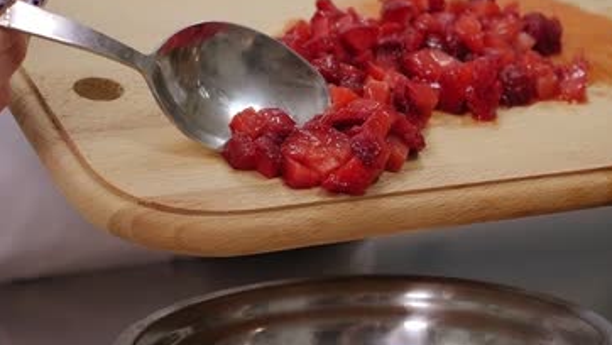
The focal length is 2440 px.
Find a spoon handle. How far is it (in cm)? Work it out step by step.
Location: (68, 34)
Edges: (4, 12), (153, 63)
Size in pixels = sqrt((153 - 4)^2 + (63 - 12)^2) = 157 px
Physical size ≈ 6.6 cm
Distance = focal length * physical size / size in pixels = 2440 * 6.6 / 157 = 102.6 cm
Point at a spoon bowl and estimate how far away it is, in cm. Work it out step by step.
Location: (232, 80)
Edges: (149, 76), (325, 83)
Size in pixels = sqrt((325 - 149)^2 + (83 - 76)^2) = 176 px
Physical size ≈ 8.1 cm
Distance = focal length * physical size / size in pixels = 2440 * 8.1 / 176 = 112.3 cm
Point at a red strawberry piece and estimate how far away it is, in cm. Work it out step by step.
Location: (318, 149)
Edges: (283, 146), (350, 153)
Size in pixels = sqrt((350 - 283)^2 + (153 - 146)^2) = 67 px
Physical size ≈ 3.0 cm
Distance = focal length * physical size / size in pixels = 2440 * 3.0 / 67 = 109.3 cm
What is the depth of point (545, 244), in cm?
126.8
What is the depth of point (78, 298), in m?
1.22
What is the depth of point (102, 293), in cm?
122.4
